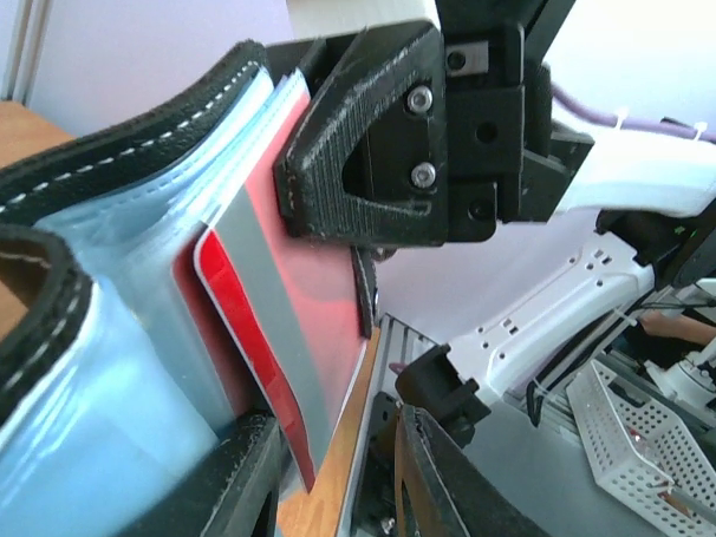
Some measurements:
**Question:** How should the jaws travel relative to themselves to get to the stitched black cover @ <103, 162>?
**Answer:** left by 31 mm, up by 58 mm and back by 11 mm

